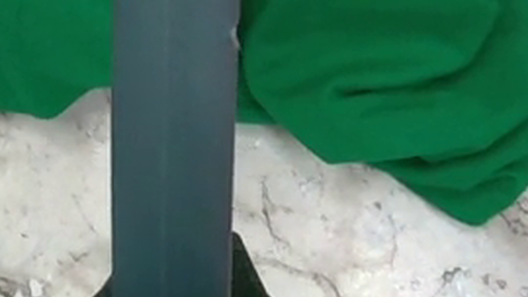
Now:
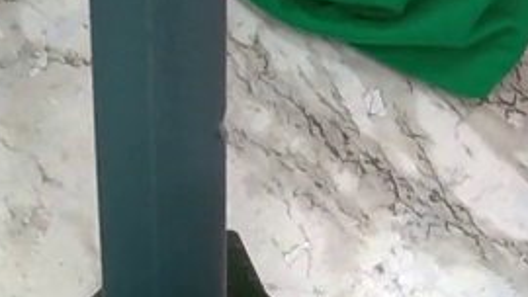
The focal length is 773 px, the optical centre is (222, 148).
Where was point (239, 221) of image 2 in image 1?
[266, 153]
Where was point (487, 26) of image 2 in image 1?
[493, 14]
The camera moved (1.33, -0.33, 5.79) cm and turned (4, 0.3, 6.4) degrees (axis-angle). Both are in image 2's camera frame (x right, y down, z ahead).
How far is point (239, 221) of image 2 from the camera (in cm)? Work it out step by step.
Same point in image 1: (266, 153)
Lens distortion: small
With the camera's turn undone = (266, 153) rotated by (-4, -0.3, -6.4) degrees = (265, 202)
Shift in x = 265 - 239 = 26 px
Pixels from centre = 265 - 222 = 43 px
Depth = (focal length · move right - pixels from centre · move ahead) / shift = (773 · 1.33 - 43 · 5.79) / 26 = (1028.09 - 248.97) / 26 = 779.12 / 26 = 30.0 cm
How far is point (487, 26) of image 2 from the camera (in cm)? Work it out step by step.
Same point in image 1: (493, 14)
Lens distortion: small
With the camera's turn undone = (493, 14) rotated by (-4, -0.3, -6.4) degrees = (472, 40)
Shift in x = 472 - 487 = -15 px
Pixels from centre = 472 - 222 = 250 px
Depth = (focal length · move right - pixels from centre · move ahead) / shift = (773 · 1.33 - 250 · 5.79) / (-15) = (1028.09 - 1447.5) / (-15) = -419.41 / (-15) = 28.0 cm
